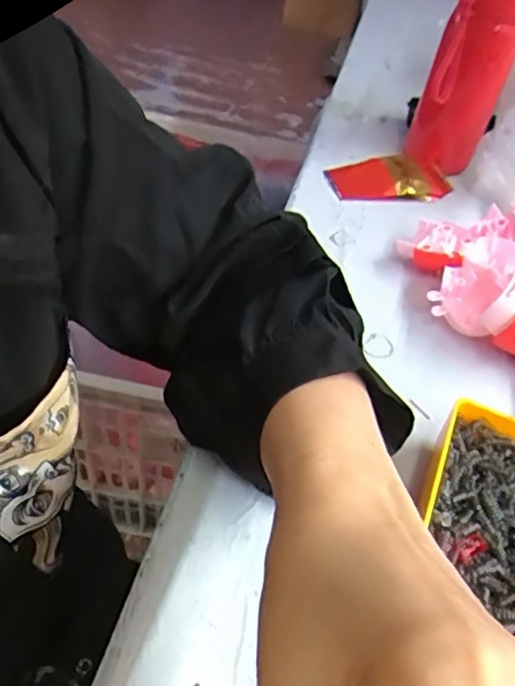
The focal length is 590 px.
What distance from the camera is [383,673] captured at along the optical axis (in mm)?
115

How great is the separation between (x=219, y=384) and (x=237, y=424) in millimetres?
21

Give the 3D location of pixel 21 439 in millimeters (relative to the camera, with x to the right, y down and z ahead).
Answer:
(-108, 44, 266)

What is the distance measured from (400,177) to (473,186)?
0.09 meters

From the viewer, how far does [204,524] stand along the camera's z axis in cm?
29.5

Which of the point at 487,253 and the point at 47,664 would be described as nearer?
the point at 47,664

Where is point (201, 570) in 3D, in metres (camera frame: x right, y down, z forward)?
(-0.027, 0.111, 0.278)

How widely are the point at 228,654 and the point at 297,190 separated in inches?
16.92

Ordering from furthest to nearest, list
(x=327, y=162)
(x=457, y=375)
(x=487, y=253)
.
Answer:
(x=327, y=162), (x=487, y=253), (x=457, y=375)

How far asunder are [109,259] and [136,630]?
0.17 metres

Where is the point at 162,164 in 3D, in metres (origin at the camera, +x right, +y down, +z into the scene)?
(-0.045, -0.085, 0.287)

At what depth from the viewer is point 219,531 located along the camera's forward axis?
11.55 inches

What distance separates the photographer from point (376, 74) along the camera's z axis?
0.84 m

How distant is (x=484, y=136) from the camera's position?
60.2 cm

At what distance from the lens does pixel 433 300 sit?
1.453 feet

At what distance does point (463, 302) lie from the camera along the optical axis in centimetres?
45.3

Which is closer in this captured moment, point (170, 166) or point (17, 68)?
point (17, 68)

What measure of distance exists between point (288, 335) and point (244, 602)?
0.425ft

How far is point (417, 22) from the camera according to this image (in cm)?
109.2

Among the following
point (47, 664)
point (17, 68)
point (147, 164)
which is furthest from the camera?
point (47, 664)

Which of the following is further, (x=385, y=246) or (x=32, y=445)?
(x=385, y=246)

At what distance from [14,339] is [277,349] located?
0.381ft

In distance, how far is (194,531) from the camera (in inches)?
11.45
